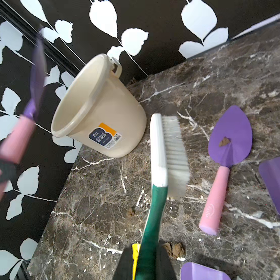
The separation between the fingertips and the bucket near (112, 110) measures 12.9 inches.
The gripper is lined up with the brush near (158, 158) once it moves 0.4 inches to the right and 1.1 inches up.
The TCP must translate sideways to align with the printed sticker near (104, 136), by 3.7 inches to the left.
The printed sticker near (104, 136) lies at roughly 15.9 inches from the camera.
